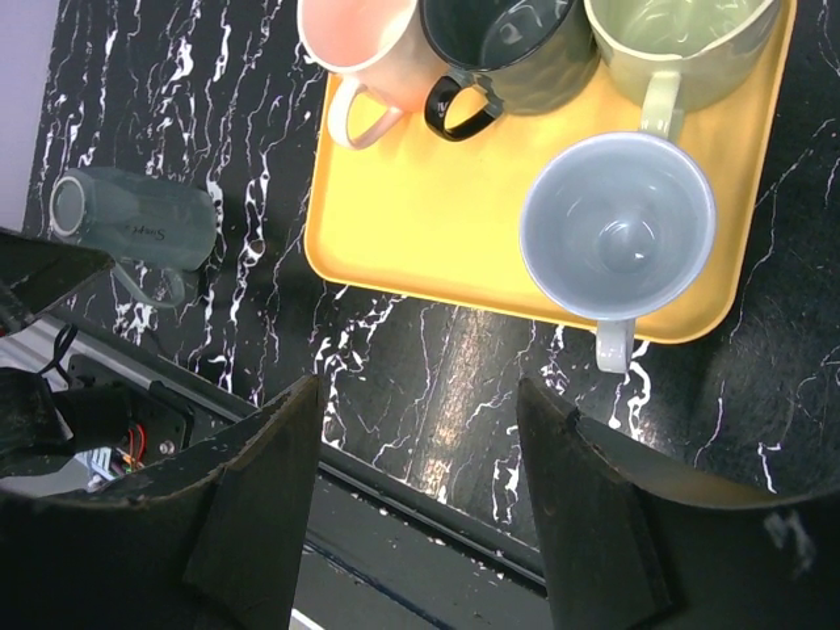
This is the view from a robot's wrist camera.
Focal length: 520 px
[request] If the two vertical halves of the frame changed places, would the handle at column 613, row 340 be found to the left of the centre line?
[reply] yes
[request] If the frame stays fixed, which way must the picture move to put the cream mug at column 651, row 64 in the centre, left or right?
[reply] left
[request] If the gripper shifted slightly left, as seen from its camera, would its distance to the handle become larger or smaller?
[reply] larger
